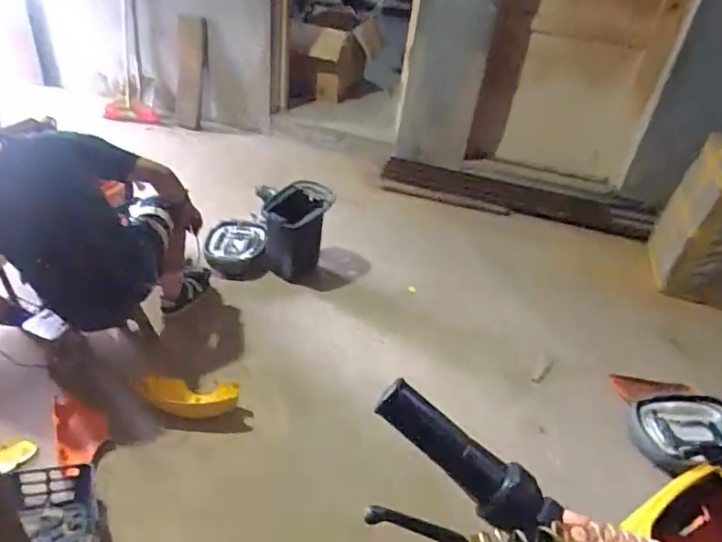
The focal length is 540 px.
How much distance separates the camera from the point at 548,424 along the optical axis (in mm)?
1959

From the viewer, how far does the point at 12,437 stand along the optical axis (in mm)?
1642

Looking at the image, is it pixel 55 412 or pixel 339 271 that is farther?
pixel 339 271

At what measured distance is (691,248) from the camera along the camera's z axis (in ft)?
8.155

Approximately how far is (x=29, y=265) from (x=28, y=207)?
7.36 inches

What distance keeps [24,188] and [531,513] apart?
1792mm

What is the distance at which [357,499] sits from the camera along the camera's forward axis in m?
1.697

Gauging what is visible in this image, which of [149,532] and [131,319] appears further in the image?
[131,319]

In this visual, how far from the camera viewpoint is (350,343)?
2.286 meters

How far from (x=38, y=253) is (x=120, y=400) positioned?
55.9 cm

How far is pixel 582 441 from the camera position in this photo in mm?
1902

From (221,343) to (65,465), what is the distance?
0.820 meters

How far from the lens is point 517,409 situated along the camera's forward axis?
79.31 inches

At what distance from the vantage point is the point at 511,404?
6.647 ft

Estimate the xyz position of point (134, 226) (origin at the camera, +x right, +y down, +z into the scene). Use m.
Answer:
(-0.777, -0.152, 1.818)

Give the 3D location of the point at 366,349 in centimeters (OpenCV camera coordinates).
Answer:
(2.1, 32.9, 227.0)

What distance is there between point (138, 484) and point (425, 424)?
1.466 meters

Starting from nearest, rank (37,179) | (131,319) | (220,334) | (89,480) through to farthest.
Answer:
(89,480) < (37,179) < (131,319) < (220,334)

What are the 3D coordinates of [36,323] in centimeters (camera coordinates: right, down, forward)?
(-103.1, 16.7, 166.3)

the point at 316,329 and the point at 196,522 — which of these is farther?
the point at 316,329

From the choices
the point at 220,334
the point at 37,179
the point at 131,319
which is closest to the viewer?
the point at 37,179

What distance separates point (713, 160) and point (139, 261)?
2.361 m

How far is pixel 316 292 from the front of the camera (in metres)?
2.367
